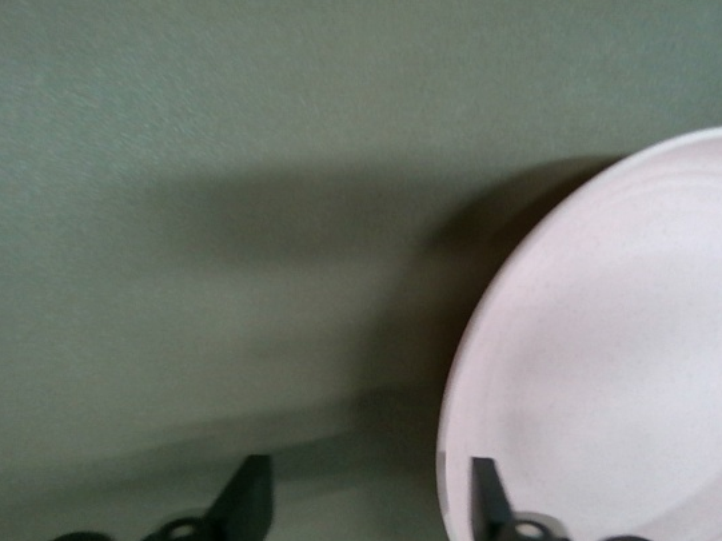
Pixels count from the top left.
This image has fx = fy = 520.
1. left or right of the gripper, the pink plate seen at (651, 366)?
Right.
2. Would the hand remain short of the pink plate seen at (651, 366) following a 2 centimeters forward move along its axis? (yes/no)
Yes.
3. What is the up/down distance the TCP must travel in the tool frame to align with the pink plate seen at (651, 366)?
3.4 centimeters up.
